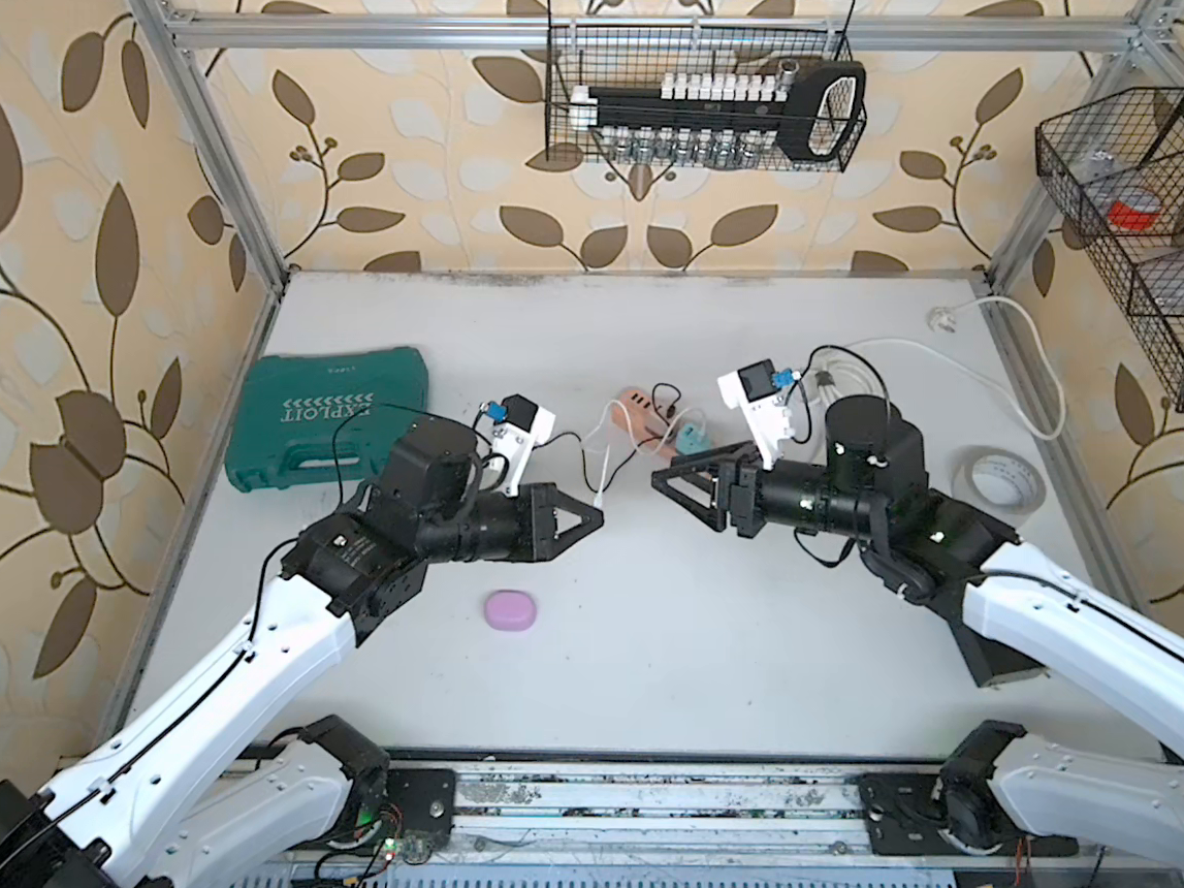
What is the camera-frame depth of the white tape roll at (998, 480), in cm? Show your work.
Physical span ~ 11.3 cm
Edges: (951, 480), (1045, 480)
Apparent span = 1045 - 951 = 94 px
Focal length ~ 760 px
Depth = focal length * physical span / apparent span = 760 * 11.3 / 94 = 91.4 cm
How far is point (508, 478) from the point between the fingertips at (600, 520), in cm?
11.2
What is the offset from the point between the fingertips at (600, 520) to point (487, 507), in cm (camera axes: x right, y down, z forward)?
-9.6, -3.0, -8.5
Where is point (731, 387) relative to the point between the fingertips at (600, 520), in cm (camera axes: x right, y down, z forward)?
11.4, -13.0, -5.9
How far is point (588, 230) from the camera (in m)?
1.201
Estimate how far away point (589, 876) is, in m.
0.719
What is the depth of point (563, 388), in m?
1.094
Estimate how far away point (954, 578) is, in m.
0.541
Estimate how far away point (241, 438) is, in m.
0.986
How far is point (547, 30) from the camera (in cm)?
91.2
